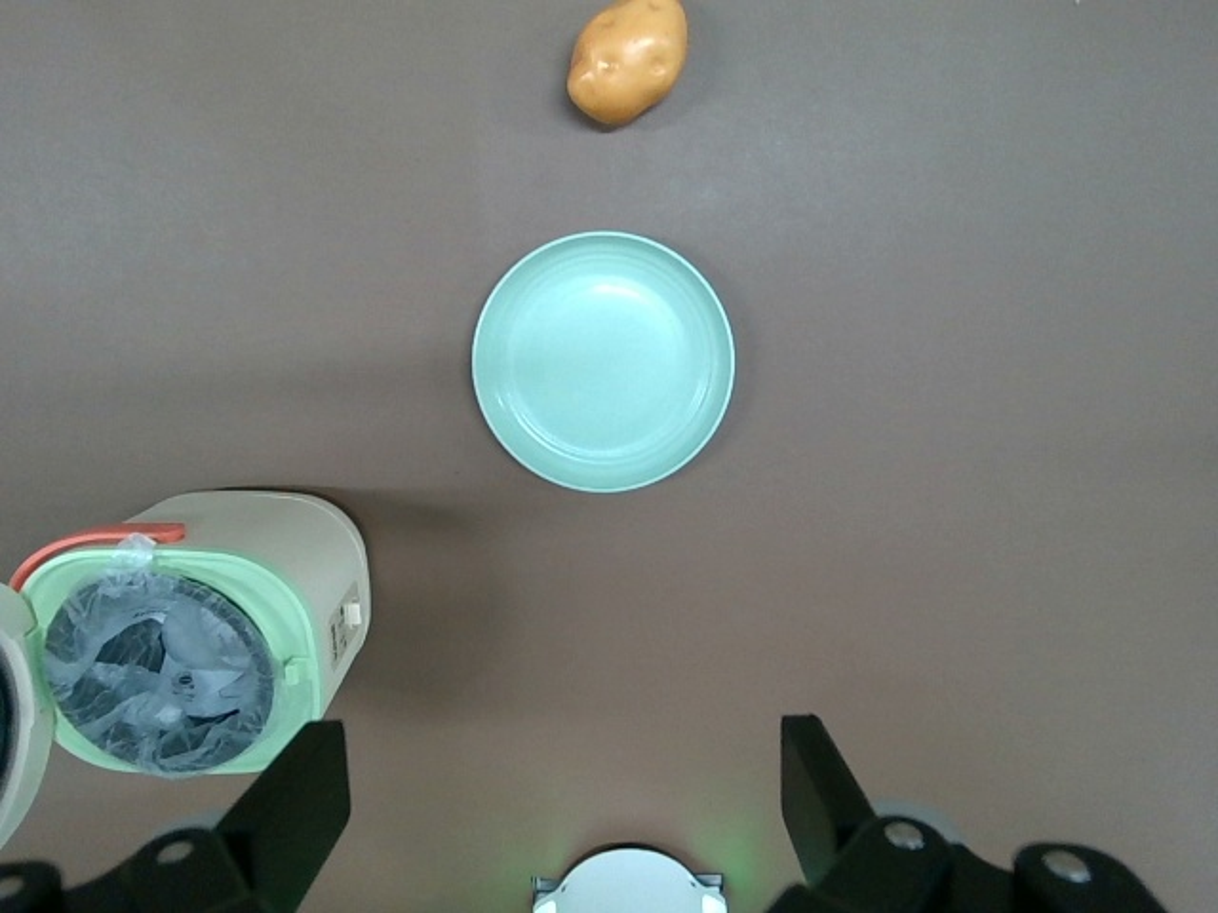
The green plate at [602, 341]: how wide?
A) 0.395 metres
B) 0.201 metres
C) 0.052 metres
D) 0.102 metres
B) 0.201 metres
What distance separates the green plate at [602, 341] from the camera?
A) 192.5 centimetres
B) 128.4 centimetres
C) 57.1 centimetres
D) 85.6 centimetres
C) 57.1 centimetres
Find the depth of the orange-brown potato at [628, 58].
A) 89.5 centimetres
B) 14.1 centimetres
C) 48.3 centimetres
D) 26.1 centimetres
C) 48.3 centimetres
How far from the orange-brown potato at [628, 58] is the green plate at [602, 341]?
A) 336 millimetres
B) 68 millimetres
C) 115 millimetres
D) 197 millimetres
D) 197 millimetres
